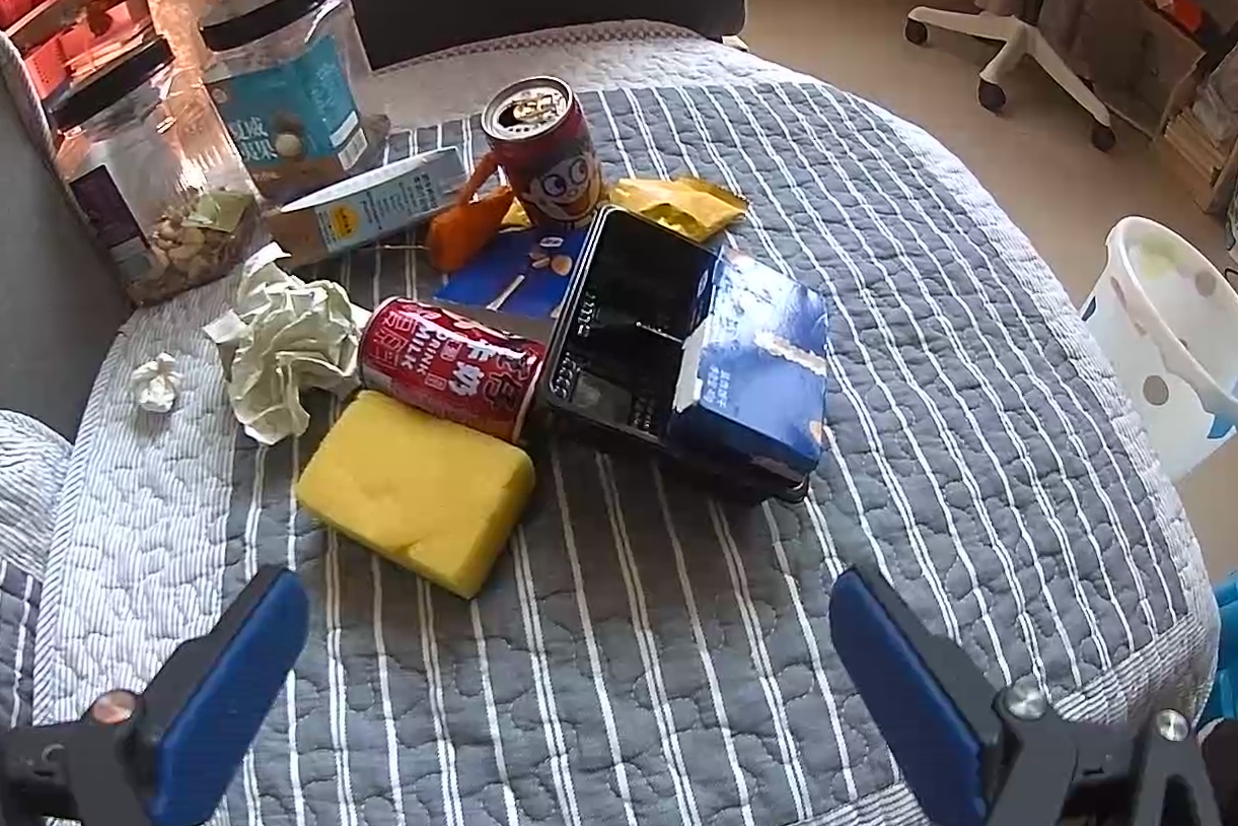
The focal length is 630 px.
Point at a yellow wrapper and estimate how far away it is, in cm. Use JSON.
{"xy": [697, 209], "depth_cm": 35.3}
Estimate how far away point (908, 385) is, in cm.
29.3
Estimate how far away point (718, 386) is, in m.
0.221
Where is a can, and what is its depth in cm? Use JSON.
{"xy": [533, 122], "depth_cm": 29.0}
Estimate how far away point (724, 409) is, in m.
0.217
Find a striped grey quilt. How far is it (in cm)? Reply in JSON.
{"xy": [630, 750], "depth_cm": 20.3}
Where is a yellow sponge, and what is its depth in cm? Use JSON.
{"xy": [432, 493], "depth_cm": 23.9}
